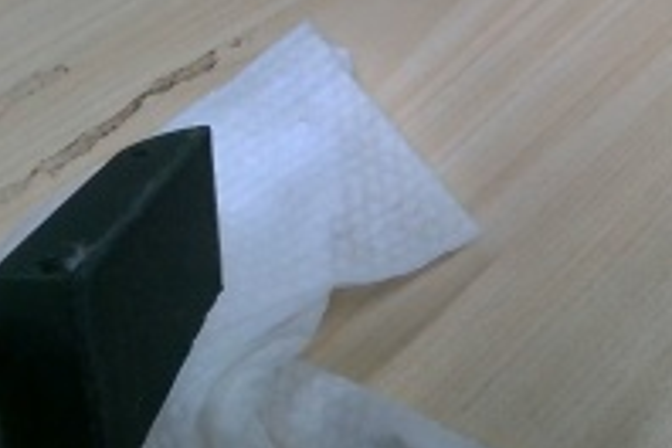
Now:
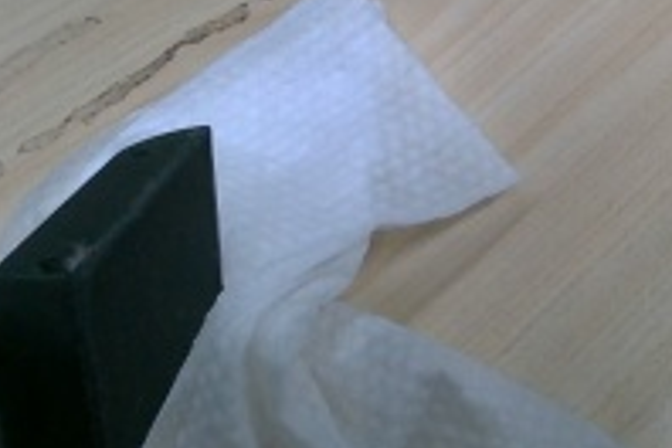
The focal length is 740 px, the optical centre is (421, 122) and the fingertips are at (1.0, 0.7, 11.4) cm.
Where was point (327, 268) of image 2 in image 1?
[285, 329]
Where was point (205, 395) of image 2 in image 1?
out of view
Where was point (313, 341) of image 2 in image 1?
[271, 402]
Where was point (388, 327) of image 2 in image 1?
[346, 387]
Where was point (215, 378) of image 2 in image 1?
[167, 447]
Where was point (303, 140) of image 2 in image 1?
[266, 195]
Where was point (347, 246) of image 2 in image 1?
[306, 305]
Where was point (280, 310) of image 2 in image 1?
[234, 375]
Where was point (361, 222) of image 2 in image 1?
[321, 280]
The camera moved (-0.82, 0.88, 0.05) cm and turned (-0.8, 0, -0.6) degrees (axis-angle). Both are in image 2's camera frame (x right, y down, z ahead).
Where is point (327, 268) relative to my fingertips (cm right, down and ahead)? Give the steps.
Same point in image 1: (285, 329)
Lens distortion: small
Corrected for the turn = (285, 329) rotated by (0.8, 0, 0.6) degrees = (283, 316)
Parallax in y = 316 − 268 = 48 px
Pixels from centre = 316 − 122 = 194 px
Depth = (focal length × move down − pixels from centre × move ahead) / parallax = (740 × 0.88 − 194 × 0.05) / 48 = (651.2 − 9.7) / 48 = 641.5 / 48 = 13.4 cm
Right of the camera = (x − centre x) × depth / focal length = (327 − 421) × 13.4 / 740 = -1.7 cm
Down from the camera = (y − centre y) × depth / focal length = (268 − 122) × 13.4 / 740 = 2.6 cm
Offset = (right, down, depth) − fingertips = (-1.7, 2.6, 13.4) − (1.0, 0.7, 11.4) = (-2.7, 1.9, 2.0) cm
Between the fingers? no
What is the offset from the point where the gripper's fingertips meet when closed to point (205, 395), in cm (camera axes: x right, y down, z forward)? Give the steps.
Same point in image 1: out of view, so can't triangulate
Depth ≈ 11.9 cm
Right of the camera = (x − centre x) × depth / focal length = (205 − 421) × 11.9 / 740 = -3.5 cm
Down from the camera = (y − centre y) × depth / focal length = (395 − 122) × 11.9 / 740 = 4.4 cm
Offset = (right, down, depth) − fingertips = (-3.5, 4.4, 11.9) − (1.0, 0.7, 11.4) = (-4.5, 3.7, 0.5) cm
Between the fingers? no
